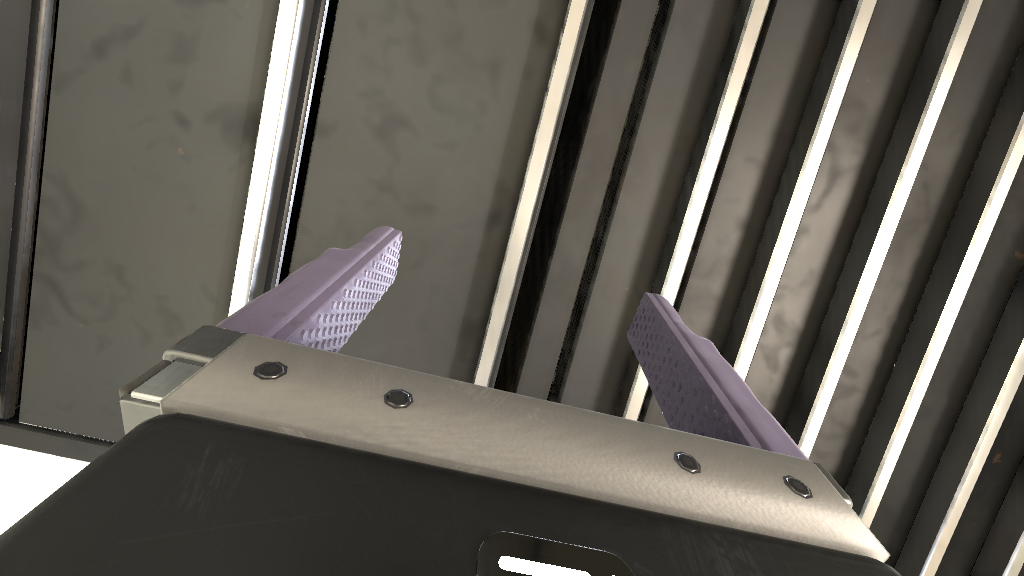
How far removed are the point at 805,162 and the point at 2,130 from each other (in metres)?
0.549

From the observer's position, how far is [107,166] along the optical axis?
0.291m

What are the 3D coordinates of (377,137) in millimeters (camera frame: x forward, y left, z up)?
(294, 97, 108)

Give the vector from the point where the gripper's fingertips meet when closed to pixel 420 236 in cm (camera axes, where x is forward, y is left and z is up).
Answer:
(11.9, 7.2, 3.7)

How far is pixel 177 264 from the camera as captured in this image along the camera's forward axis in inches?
11.89

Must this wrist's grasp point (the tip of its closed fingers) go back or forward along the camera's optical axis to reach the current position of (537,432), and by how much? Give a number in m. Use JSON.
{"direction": "back", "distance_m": 0.118}

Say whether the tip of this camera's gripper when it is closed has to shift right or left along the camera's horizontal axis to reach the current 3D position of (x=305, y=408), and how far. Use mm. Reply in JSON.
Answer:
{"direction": "left", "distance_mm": 34}

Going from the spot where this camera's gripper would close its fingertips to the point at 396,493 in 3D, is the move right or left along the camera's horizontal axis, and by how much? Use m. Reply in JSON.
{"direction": "left", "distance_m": 0.018}

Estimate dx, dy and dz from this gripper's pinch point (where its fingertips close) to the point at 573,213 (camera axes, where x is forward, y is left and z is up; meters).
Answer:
(0.131, -0.044, 0.057)

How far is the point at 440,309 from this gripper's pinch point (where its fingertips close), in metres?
0.141

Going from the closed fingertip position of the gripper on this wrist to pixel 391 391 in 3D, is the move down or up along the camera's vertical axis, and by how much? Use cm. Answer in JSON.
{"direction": "down", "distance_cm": 1.8}

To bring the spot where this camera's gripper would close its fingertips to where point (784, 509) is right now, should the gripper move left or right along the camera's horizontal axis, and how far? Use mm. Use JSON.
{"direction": "right", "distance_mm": 41}

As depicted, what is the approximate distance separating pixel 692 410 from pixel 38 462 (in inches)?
50.58

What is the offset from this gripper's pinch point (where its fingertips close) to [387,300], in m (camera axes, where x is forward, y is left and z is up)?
(0.125, 0.098, -0.011)

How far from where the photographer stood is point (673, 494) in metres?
0.063

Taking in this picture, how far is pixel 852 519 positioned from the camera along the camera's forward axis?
0.068 metres

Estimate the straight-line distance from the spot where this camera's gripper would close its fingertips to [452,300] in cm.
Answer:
13.6

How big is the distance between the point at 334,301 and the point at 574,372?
241 mm

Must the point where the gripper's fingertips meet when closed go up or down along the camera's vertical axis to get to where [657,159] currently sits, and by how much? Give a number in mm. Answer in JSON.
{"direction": "up", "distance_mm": 94}

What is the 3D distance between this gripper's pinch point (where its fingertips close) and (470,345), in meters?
0.145
